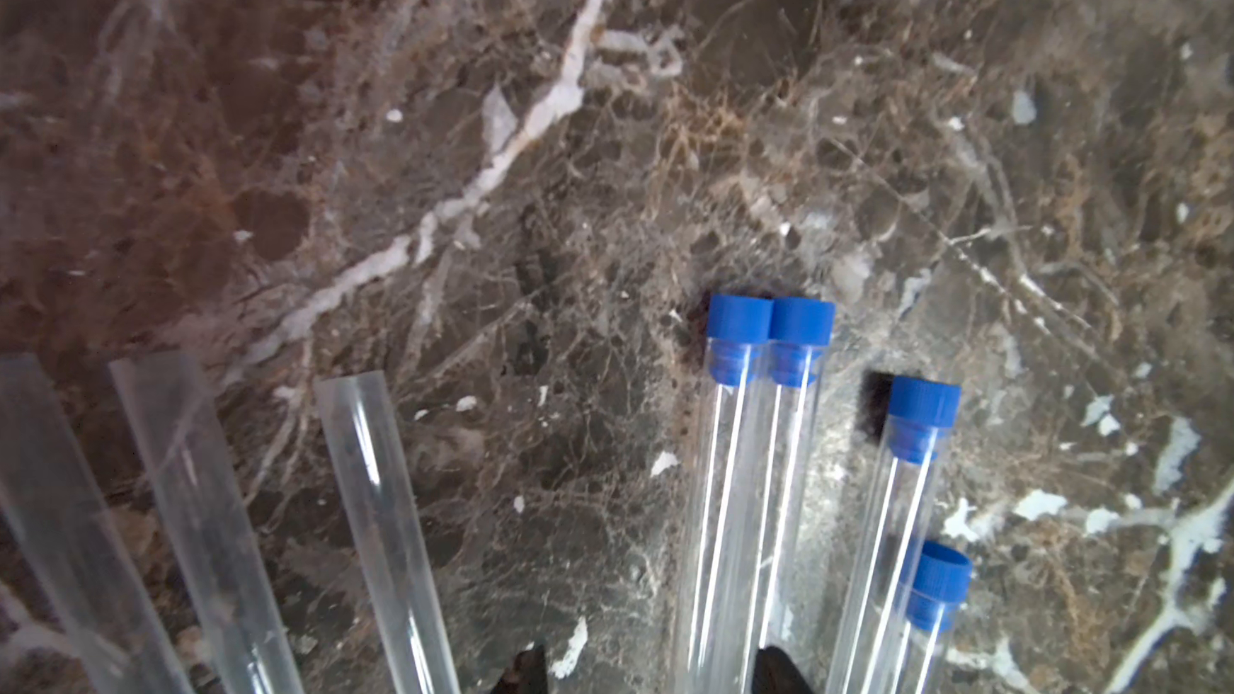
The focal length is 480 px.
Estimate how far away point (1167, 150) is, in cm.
12.6
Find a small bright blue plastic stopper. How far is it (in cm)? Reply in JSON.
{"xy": [737, 321], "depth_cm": 11.3}
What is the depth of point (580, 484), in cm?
13.1
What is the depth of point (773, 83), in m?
0.118
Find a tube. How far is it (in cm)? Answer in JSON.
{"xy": [360, 431], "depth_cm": 12.5}
